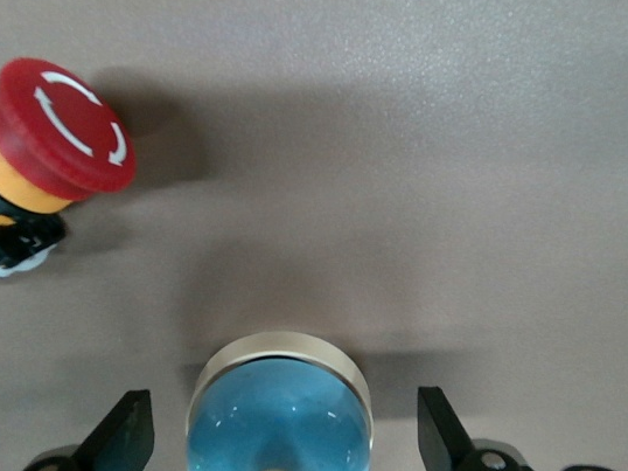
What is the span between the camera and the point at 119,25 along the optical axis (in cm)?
12.6

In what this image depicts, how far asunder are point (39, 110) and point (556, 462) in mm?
206

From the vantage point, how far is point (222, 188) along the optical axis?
0.459ft

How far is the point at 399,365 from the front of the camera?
0.520 feet

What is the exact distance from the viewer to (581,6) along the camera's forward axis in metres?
0.125

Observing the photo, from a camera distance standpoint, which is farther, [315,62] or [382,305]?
[382,305]

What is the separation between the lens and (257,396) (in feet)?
0.434

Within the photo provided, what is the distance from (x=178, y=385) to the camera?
16.0 centimetres

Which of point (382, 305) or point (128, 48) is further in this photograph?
point (382, 305)

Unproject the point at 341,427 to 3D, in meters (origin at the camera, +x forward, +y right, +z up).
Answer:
(0.133, 0.008, -0.056)

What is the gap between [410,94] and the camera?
0.132m

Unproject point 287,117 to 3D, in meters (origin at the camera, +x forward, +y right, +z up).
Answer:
(0.134, -0.008, 0.035)

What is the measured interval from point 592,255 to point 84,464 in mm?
161

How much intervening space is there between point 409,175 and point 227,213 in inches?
2.27

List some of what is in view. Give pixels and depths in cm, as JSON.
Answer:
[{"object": "domed blue bell", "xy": [279, 423], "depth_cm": 12.9}]

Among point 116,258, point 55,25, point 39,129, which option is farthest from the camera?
point 116,258

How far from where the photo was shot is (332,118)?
0.134 m

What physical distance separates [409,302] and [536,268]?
0.141 feet
